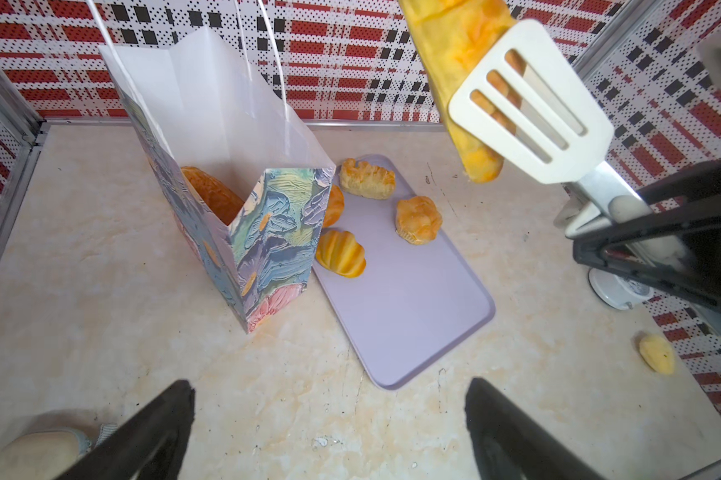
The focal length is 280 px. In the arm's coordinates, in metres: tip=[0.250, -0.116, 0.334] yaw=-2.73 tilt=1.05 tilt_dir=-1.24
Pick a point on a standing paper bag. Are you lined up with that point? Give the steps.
Standing paper bag: pixel (270, 231)
Spot straight below the gripper: (289, 423)
Gap right in the image ≈ -0.035 m
Gap up in the image ≈ 0.137 m
Image right, in the arm's axes = (cos(yaw), sin(yaw)) = (cos(-2.73), sin(-2.73)) = (-0.916, -0.400)
Image up, in the arm's axes = (-sin(yaw), cos(yaw)) = (0.400, -0.916)
Move = gap right × image right + gap up × image up = -0.035 × (-0.916, -0.400) + 0.137 × (0.400, -0.916) = (0.087, -0.111) m
New position = tip + move = (0.250, -0.116) + (0.087, -0.111) = (0.337, -0.227) m
Distance to move = √(0.087² + (-0.111)²) = 0.141 m
Lined up (within 0.02 m)? 0.141 ≥ 0.02, so no
